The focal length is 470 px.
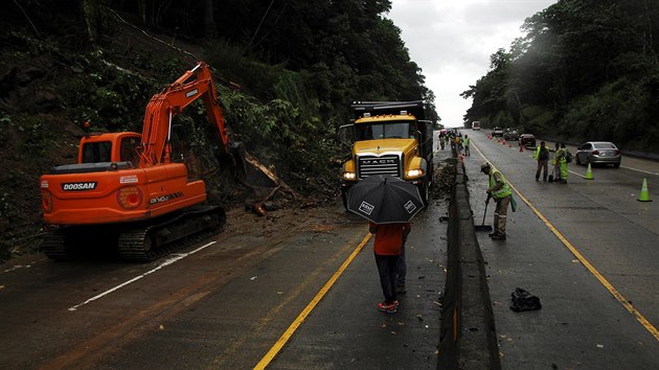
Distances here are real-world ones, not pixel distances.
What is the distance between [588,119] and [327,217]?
169ft

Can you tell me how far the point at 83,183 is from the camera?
9.54 metres

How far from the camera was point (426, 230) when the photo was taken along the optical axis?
12.6 m

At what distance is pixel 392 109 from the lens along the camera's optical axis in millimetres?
17766

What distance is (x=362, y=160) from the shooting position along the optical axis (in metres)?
14.7

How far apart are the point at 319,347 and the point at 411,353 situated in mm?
1081

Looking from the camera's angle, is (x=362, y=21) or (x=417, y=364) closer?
(x=417, y=364)

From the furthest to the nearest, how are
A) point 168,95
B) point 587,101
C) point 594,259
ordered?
point 587,101, point 168,95, point 594,259

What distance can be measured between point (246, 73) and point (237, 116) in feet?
23.5

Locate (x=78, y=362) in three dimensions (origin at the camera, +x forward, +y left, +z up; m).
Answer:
(5.46, 2.90, -2.05)

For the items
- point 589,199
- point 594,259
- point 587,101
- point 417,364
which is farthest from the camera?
point 587,101

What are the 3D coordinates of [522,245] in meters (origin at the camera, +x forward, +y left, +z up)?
(10.66, -4.37, -1.36)

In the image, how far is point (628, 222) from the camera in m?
12.8

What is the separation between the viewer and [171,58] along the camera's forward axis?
68.6 ft

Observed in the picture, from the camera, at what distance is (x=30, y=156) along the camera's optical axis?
13.0m

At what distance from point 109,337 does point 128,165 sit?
188 inches

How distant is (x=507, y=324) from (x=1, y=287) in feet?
28.0

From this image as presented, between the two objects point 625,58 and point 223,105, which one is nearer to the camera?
point 223,105

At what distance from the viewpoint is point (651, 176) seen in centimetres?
2420

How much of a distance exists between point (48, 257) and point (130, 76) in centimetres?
846

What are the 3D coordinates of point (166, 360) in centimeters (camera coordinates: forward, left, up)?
(542, 187, -201)

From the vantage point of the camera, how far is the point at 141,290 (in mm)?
8172

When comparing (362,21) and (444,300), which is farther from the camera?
(362,21)
